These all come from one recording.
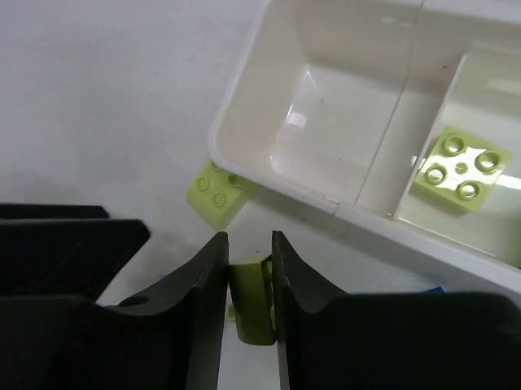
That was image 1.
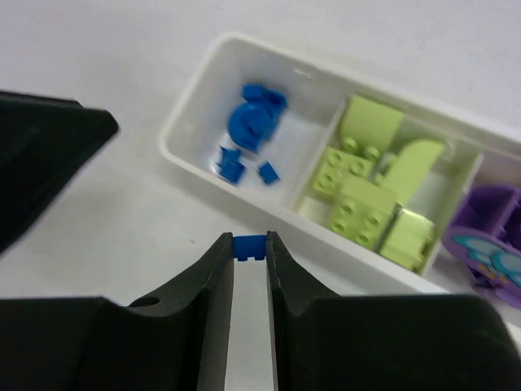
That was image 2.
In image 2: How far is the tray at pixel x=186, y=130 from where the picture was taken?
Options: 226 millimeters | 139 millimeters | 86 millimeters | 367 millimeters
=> 226 millimeters
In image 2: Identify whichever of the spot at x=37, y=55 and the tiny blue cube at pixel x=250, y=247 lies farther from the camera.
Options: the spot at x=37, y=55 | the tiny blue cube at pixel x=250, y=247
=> the spot at x=37, y=55
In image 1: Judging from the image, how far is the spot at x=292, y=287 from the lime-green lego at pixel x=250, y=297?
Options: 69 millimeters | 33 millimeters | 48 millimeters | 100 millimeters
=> 48 millimeters
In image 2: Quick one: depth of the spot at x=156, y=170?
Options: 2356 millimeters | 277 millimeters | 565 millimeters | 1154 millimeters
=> 277 millimeters
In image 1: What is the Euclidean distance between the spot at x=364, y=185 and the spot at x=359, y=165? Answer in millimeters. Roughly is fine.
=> 12 millimeters
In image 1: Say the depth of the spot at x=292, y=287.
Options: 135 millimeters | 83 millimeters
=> 83 millimeters
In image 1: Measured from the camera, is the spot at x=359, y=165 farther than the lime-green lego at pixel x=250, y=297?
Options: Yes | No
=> Yes
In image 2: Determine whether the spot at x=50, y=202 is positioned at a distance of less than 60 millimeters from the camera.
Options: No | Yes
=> No
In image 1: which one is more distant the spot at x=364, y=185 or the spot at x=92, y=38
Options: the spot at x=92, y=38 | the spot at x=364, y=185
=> the spot at x=92, y=38
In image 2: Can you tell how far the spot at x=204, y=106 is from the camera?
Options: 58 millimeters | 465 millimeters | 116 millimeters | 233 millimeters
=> 233 millimeters
